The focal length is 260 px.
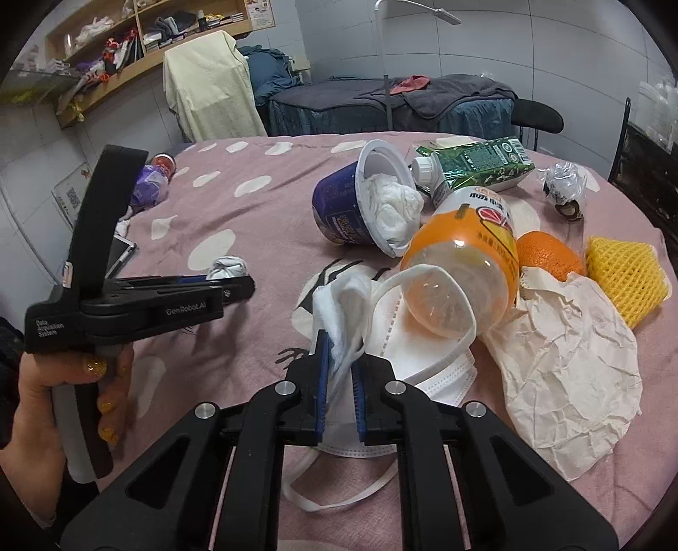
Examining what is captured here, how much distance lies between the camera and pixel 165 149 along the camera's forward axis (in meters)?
1.474

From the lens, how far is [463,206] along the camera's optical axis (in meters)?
0.127

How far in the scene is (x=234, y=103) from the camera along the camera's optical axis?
111.7cm

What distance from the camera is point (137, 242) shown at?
14.81 inches

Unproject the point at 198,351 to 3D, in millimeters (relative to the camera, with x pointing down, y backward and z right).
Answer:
(60, -177, -110)

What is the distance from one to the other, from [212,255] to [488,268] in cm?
27.7

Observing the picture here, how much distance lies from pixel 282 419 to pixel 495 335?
11.9cm

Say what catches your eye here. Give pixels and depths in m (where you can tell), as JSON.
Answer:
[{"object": "purple cup", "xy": [339, 204], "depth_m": 0.185}, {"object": "empty orange juice bottle", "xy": [462, 263], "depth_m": 0.107}, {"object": "white face mask", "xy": [352, 314], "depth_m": 0.107}, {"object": "foil wrapper", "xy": [564, 191]}, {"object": "green carton", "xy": [479, 163], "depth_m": 0.200}]

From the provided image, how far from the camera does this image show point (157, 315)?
10.1 cm

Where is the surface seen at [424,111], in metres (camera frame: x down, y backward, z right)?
(-0.486, -0.641, 0.254)

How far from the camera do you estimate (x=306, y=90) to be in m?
1.482

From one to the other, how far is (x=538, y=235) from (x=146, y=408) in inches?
13.39

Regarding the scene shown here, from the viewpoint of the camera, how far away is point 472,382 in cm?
12.4

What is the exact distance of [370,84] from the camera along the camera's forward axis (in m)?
1.159

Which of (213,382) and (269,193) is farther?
(269,193)

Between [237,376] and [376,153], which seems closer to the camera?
[237,376]

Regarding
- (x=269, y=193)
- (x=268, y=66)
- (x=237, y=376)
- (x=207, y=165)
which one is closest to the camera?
(x=237, y=376)

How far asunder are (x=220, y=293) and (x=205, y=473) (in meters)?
0.106
